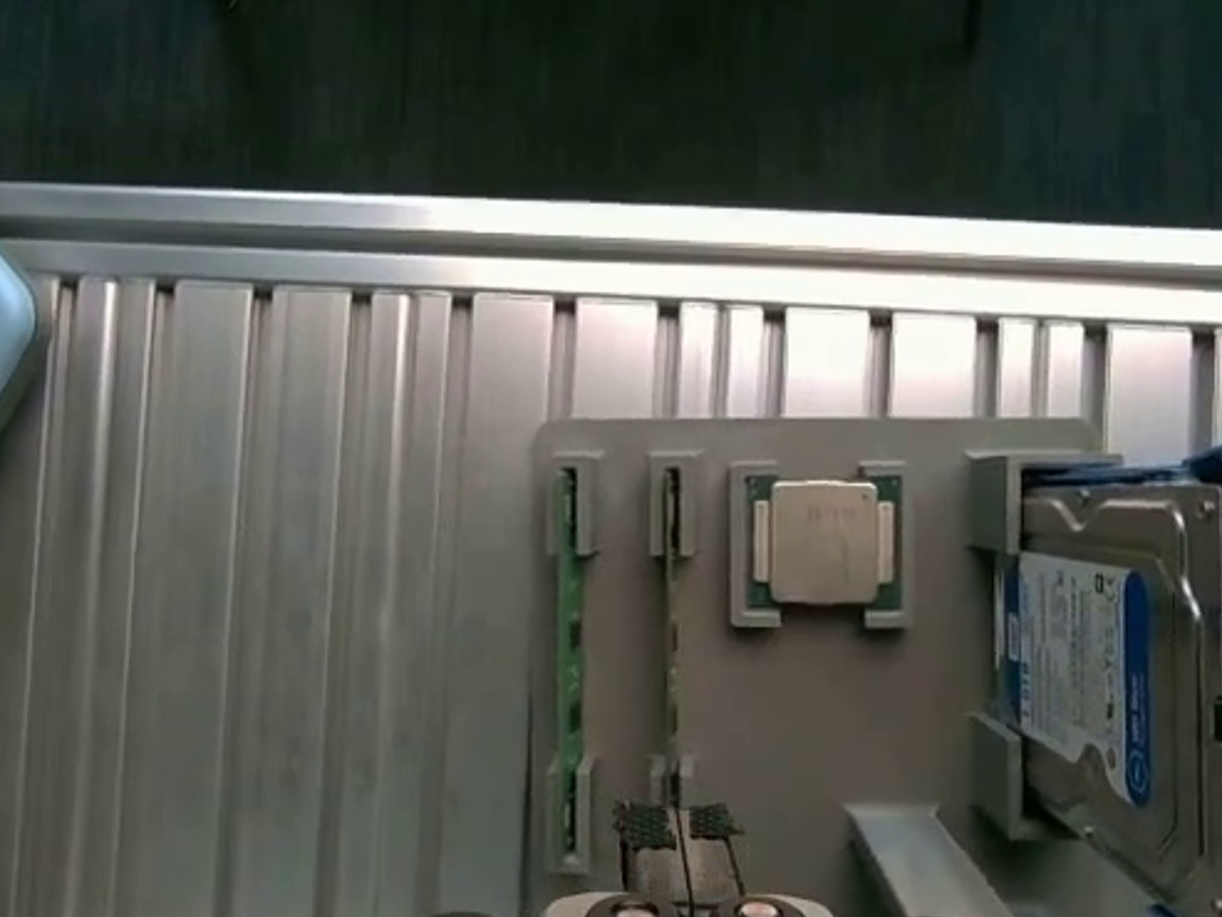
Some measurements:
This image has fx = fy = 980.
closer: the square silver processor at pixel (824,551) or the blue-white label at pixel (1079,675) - The blue-white label.
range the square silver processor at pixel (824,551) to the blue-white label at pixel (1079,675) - 0.095 m.
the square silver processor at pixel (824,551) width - 0.039 m.
